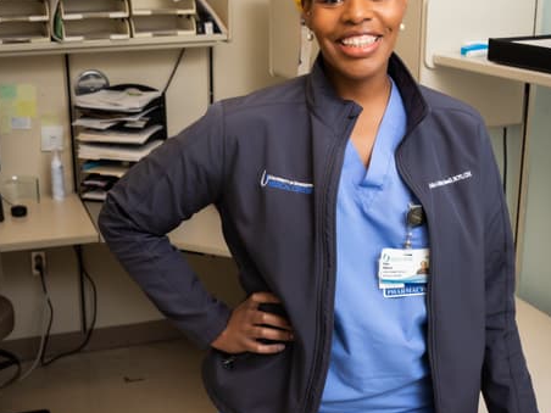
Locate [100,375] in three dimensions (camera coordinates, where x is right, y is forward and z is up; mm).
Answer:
(-749, 3816, -726)

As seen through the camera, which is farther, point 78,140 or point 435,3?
point 78,140

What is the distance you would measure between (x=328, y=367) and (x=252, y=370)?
0.16 metres

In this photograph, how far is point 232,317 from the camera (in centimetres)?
157

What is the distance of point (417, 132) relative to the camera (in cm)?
147

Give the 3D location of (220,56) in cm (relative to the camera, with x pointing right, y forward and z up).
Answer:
(-24, 390, 65)

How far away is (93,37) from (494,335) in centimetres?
237

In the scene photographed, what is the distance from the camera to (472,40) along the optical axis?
245cm

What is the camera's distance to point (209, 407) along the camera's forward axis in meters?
3.54

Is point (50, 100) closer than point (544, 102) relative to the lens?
No

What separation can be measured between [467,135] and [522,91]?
1111 millimetres

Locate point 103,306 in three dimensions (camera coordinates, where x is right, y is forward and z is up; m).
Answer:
(-0.78, 4.03, -0.45)

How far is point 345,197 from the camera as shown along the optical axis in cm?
144

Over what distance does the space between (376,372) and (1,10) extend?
8.43ft

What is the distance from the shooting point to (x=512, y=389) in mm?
1626

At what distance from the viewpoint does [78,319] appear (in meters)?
4.01

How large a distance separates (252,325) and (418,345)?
278 millimetres

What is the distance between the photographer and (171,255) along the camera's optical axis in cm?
162

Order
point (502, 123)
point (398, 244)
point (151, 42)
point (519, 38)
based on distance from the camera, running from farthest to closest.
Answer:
point (151, 42), point (502, 123), point (519, 38), point (398, 244)

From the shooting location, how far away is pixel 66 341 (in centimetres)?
400

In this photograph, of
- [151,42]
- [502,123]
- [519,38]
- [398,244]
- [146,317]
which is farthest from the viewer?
[146,317]

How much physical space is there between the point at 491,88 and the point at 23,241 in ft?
5.47

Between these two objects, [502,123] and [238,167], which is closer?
[238,167]
